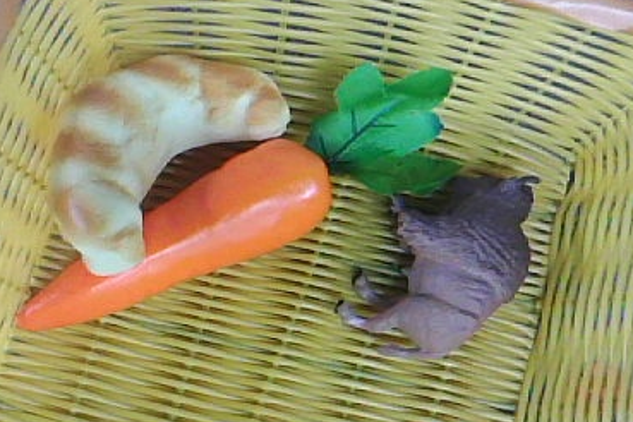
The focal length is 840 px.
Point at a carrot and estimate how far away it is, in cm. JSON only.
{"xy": [268, 196], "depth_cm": 33.4}
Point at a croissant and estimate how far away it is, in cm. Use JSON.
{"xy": [162, 107], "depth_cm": 34.0}
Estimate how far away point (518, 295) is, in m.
0.364
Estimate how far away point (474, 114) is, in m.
0.371
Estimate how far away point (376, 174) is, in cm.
35.9
